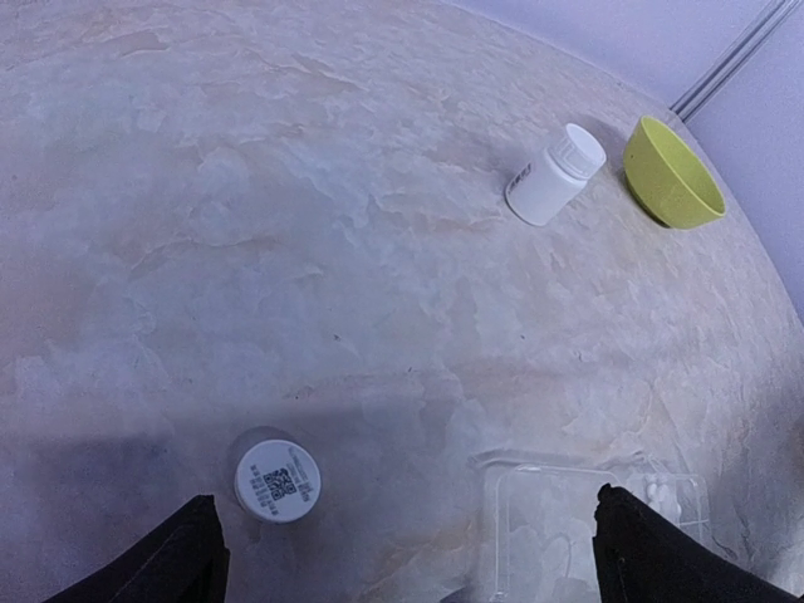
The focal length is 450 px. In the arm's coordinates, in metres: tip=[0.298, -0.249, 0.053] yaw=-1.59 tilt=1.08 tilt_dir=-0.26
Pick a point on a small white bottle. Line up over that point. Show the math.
Small white bottle: pixel (562, 168)
Going straight down, the gripper lands at: (348, 531)
Gap right in the picture ≈ 0.093 m
Gap up in the picture ≈ 0.168 m
Picture right, in the arm's axes = (cos(yaw), sin(yaw)) = (cos(-1.59), sin(-1.59)) = (-0.019, -1.000)
Picture up, in the arm's axes = (-sin(yaw), cos(yaw)) = (1.000, -0.019)
Move = gap right × picture right + gap up × picture up = 0.093 × (-0.019, -1.000) + 0.168 × (1.000, -0.019) = (0.166, -0.096) m
New position = tip + move = (0.298, -0.249) + (0.166, -0.096) = (0.464, -0.345) m
Distance to move = √(0.166² + (-0.096)²) = 0.192 m
Lined up to begin with (within 0.02 m)? 0.192 ≥ 0.02, so no
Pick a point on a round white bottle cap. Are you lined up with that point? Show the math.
Round white bottle cap: pixel (278, 478)
Going straight down, the gripper lands at: (348, 531)
Gap right in the picture ≈ -0.025 m
Gap up in the picture ≈ 0.015 m
Picture right, in the arm's axes = (cos(yaw), sin(yaw)) = (cos(-1.59), sin(-1.59)) = (-0.019, -1.000)
Picture up, in the arm's axes = (-sin(yaw), cos(yaw)) = (1.000, -0.019)
Move = gap right × picture right + gap up × picture up = -0.025 × (-0.019, -1.000) + 0.015 × (1.000, -0.019) = (0.015, 0.025) m
New position = tip + move = (0.298, -0.249) + (0.015, 0.025) = (0.313, -0.224) m
Distance to move = √(0.015² + 0.025²) = 0.029 m
Lined up (within 0.02 m)? 0.029 ≥ 0.02, so no
